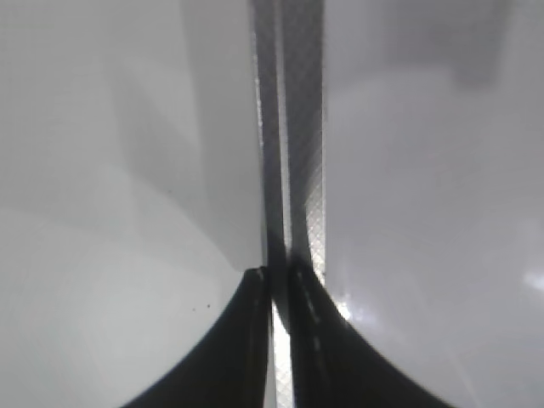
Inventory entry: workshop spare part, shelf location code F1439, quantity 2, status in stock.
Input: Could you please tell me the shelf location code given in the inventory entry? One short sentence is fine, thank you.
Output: The shelf location code is F1439.
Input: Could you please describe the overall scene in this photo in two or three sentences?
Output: The photo is a blurry close-up of a pale grey, slightly shiny surface with soft shadows across it. A dark, narrow strip runs down from the top edge towards the middle, where the dark tips of what look like gripper fingers meet it. A bright, textured band is visible beside and below the strip.
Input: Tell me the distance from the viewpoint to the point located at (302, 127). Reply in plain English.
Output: Roughly 10.7 centimeters.
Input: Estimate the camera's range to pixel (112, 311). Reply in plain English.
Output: I'd estimate 12.9 centimeters.
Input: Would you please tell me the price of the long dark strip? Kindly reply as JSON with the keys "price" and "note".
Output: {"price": null, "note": "The price of the strip cannot be told from the photo."}
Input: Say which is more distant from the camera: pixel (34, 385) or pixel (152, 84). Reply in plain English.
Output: Pixel (34, 385), I'd say.
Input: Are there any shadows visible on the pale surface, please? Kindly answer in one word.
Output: Yes
